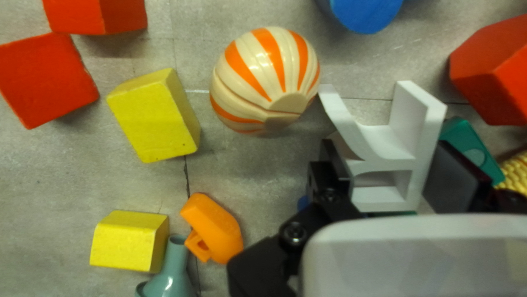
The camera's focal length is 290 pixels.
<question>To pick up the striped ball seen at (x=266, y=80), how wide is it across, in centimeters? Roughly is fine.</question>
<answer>Maybe 5 cm.</answer>
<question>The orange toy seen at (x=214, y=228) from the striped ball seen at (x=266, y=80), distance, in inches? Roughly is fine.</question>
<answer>That's roughly 5 in.</answer>
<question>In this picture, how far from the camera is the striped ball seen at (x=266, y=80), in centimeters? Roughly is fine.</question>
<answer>12 cm, roughly.</answer>
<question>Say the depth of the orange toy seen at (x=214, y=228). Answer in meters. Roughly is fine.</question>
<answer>It's roughly 0.20 m from the lens.</answer>
